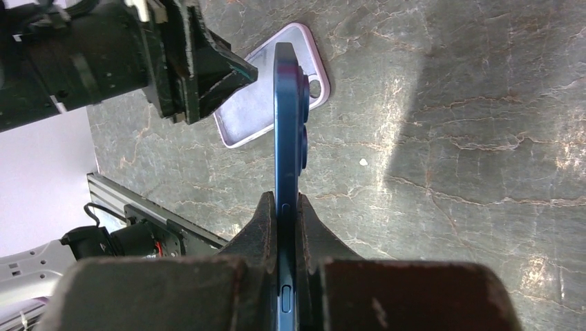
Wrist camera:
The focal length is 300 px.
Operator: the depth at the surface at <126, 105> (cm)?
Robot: 50.9 cm
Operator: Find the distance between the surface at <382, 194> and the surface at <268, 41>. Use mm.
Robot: 180 mm
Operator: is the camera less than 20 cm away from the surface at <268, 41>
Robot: nope
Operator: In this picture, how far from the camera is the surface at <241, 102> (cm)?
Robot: 33.2 cm
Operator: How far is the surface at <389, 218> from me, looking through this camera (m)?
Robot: 0.255 m
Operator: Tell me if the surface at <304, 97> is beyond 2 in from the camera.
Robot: yep
